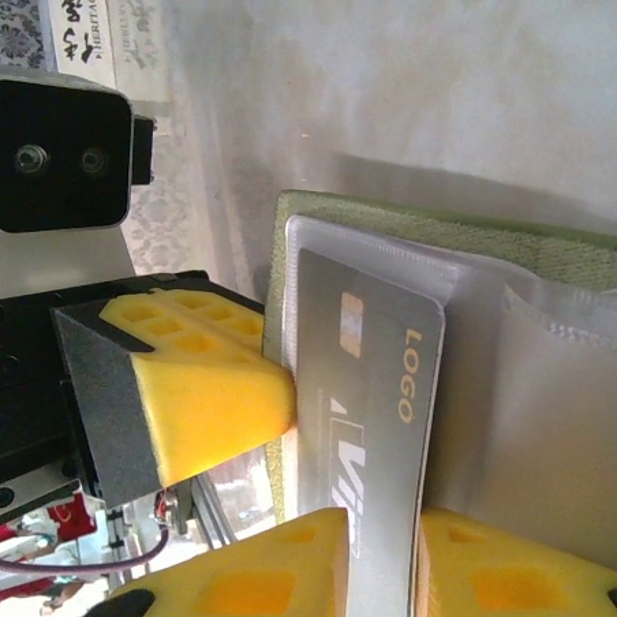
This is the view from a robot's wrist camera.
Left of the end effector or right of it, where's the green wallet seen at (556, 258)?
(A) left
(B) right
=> B
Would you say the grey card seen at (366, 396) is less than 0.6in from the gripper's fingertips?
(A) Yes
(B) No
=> B
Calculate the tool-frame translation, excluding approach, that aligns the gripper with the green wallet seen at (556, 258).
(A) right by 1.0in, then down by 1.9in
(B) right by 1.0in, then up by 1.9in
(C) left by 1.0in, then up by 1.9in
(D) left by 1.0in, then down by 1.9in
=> B
